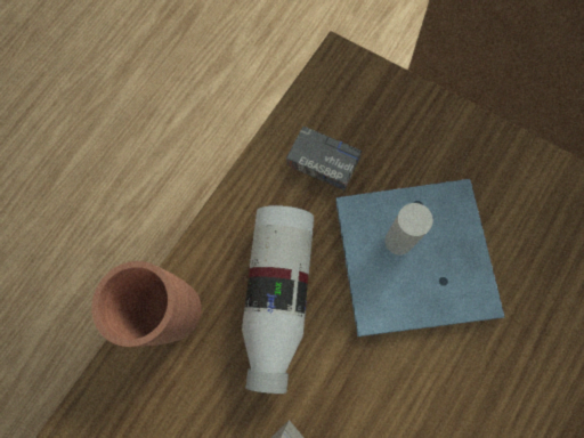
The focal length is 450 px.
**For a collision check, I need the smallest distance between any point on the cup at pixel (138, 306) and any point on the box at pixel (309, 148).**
0.13 meters.

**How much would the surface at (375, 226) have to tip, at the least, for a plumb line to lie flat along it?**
90°.

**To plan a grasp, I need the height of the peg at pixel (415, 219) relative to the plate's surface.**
0.07 meters.

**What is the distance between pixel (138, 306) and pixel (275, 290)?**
0.12 meters.

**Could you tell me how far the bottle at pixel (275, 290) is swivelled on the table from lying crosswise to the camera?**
84°.

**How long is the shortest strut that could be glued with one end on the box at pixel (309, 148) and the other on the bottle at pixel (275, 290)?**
0.04 meters.

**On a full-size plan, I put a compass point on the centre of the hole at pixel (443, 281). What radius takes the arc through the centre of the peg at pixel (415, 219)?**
0.05 meters.

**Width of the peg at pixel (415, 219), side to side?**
0.02 meters.

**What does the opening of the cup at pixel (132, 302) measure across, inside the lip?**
0.05 meters.

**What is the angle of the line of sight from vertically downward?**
16°.

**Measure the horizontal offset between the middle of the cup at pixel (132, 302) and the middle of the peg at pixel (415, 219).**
0.19 meters.

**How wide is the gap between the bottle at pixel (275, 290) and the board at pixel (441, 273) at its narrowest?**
0.02 meters.

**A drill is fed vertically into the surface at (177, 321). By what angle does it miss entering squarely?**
89°.

